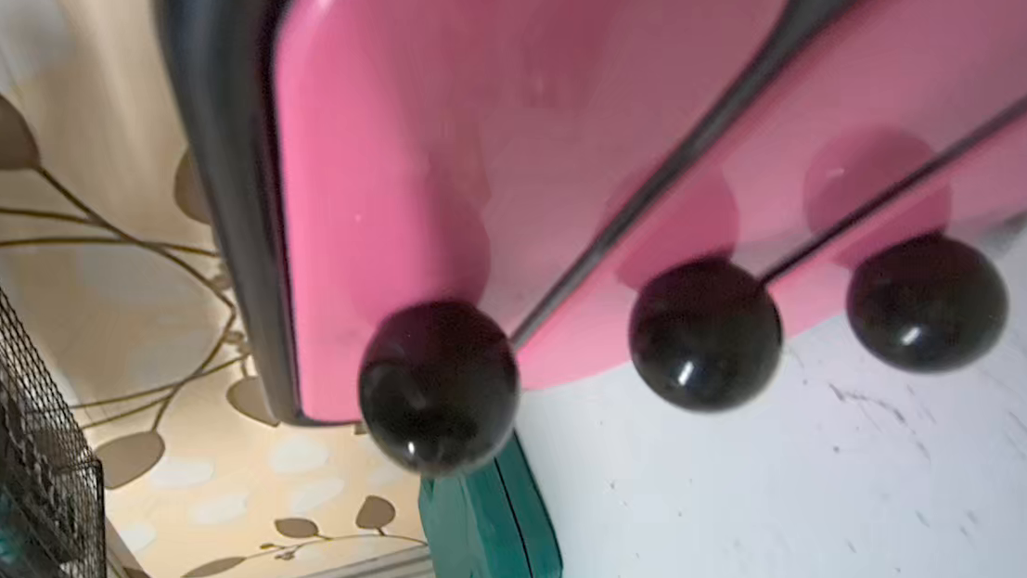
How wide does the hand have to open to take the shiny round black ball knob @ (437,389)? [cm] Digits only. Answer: 2.8
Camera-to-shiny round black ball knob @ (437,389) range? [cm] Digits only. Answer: 10.2
